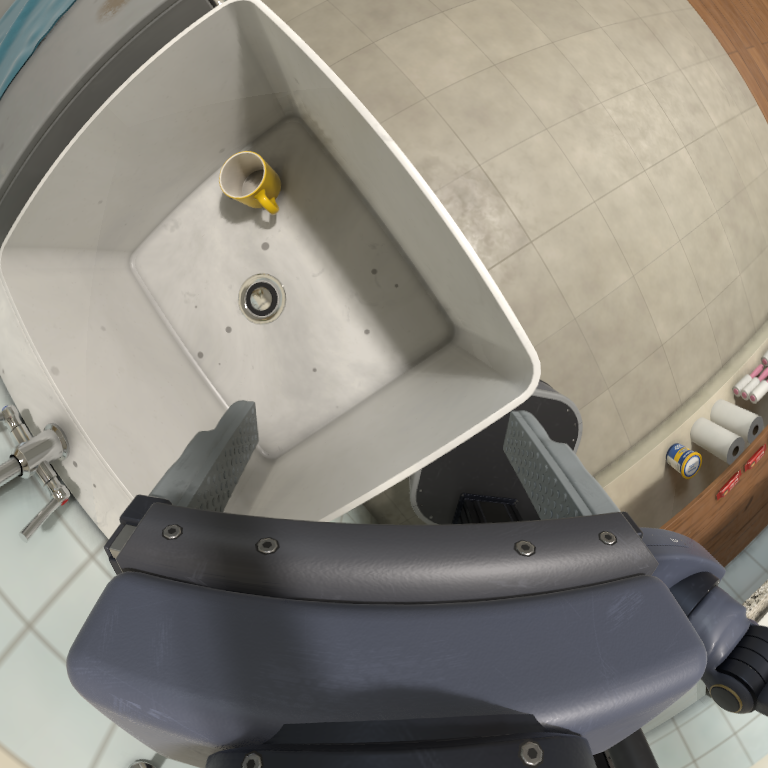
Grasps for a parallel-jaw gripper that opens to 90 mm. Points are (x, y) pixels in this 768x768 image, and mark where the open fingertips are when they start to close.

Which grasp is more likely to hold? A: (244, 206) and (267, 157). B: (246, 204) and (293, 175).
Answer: A

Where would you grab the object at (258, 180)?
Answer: [[244, 207], [268, 157]]

